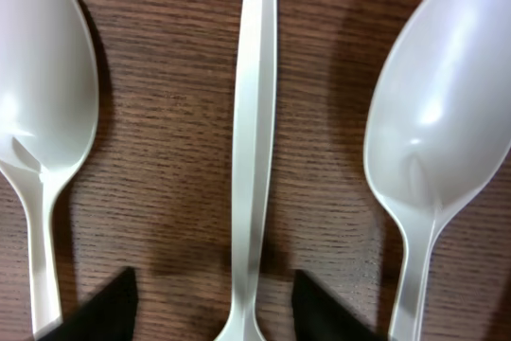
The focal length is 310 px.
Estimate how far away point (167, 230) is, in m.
0.099
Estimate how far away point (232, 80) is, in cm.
8.7
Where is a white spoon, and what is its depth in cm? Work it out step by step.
Location: (442, 127)
Edge pixels: (365, 170), (496, 170)
Size in the image = 496 − 365 = 131 px
Actual size ≈ 3.3 cm
Distance from the camera = focal length × actual size ÷ size in the image = 310 × 3.3 ÷ 131 = 7.8 cm
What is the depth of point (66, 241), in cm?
10.1
